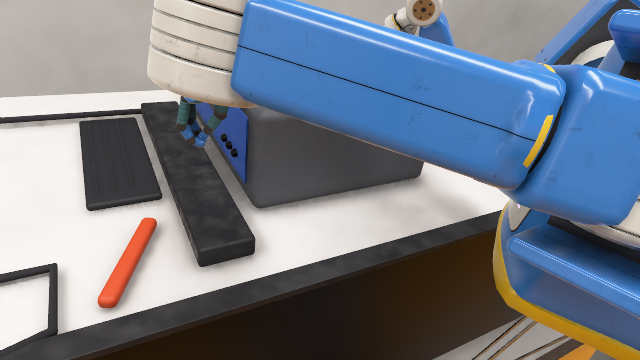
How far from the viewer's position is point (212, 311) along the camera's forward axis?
642 mm

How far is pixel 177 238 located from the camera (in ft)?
2.62

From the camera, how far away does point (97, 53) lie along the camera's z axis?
90.49 inches

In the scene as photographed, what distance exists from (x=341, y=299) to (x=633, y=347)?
24.71 inches

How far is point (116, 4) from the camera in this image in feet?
7.29

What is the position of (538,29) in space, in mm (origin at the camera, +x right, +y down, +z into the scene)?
(2192, -1510, 4007)

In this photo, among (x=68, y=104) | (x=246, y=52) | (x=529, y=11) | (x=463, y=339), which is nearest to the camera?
(x=246, y=52)

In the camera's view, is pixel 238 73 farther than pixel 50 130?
No

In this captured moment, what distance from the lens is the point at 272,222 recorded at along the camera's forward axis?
88.1cm

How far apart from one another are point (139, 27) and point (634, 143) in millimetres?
2587

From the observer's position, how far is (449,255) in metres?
1.10

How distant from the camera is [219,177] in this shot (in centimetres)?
92.7

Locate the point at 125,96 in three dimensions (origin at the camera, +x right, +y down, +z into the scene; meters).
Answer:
(-0.665, -0.286, 1.366)

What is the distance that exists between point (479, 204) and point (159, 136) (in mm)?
866

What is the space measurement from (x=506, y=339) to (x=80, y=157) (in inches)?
66.66

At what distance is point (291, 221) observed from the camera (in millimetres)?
892

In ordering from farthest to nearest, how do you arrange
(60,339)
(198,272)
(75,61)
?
(75,61) → (198,272) → (60,339)

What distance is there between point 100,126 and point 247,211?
21.61 inches

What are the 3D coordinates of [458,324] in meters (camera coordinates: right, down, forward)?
(0.482, 0.503, 1.389)

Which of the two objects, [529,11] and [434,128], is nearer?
[434,128]

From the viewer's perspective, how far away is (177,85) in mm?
277

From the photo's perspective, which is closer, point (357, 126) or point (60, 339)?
point (357, 126)

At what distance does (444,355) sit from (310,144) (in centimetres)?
114.7
